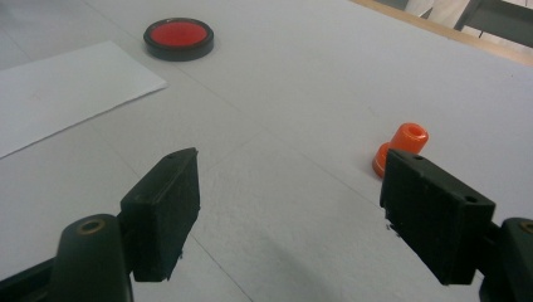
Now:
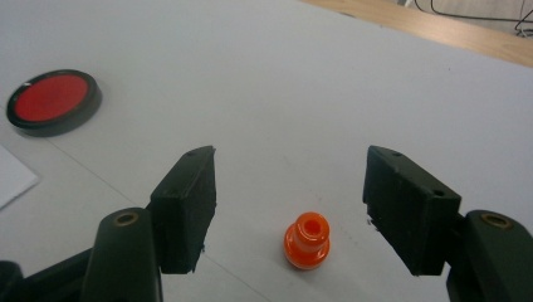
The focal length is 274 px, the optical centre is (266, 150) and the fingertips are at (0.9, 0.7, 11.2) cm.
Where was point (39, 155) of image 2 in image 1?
[166, 71]
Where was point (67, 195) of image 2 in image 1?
[190, 99]
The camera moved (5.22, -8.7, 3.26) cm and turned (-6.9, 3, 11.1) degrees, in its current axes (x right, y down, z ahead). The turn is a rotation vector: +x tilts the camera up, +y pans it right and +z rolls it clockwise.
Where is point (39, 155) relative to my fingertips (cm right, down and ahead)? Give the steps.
In image 1: (166, 71)
Lens distortion: small
With the camera's turn undone = (166, 71) rotated by (6.9, -3, -11.1) degrees = (127, 56)
Parallax in y = 56 − 155 = -99 px
Pixels from centre = 56 − 150 = -94 px
Depth = (focal length × move down − pixels from centre × move ahead) ÷ parallax = (274 × (-8.7) − (-94) × 3.26) ÷ (-99) = (-2383.8 − (-306.44)) ÷ (-99) = -2077.36 ÷ (-99) = 21.0 cm
Right of the camera ≈ -17.6 cm
Down from the camera ≈ 0.4 cm
Offset = (right, down, depth) − fingertips = (-17.6, 0.4, 21.0) − (0.9, 0.7, 11.2) = (-18.5, -0.3, 9.8) cm
Between the fingers? no
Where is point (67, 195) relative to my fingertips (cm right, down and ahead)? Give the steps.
In image 1: (190, 99)
Lens distortion: small
With the camera's turn undone = (190, 99) rotated by (6.9, -3, -11.1) degrees = (160, 81)
Parallax in y = 81 − 195 = -114 px
Pixels from centre = 81 − 150 = -69 px
Depth = (focal length × move down − pixels from centre × move ahead) ÷ parallax = (274 × (-8.7) − (-69) × 3.26) ÷ (-114) = (-2383.8 − (-224.94)) ÷ (-114) = -2158.86 ÷ (-114) = 18.9 cm
Right of the camera ≈ -13.9 cm
Down from the camera ≈ 3.1 cm
Offset = (right, down, depth) − fingertips = (-13.9, 3.1, 18.9) − (0.9, 0.7, 11.2) = (-14.8, 2.4, 7.7) cm
Between the fingers? no
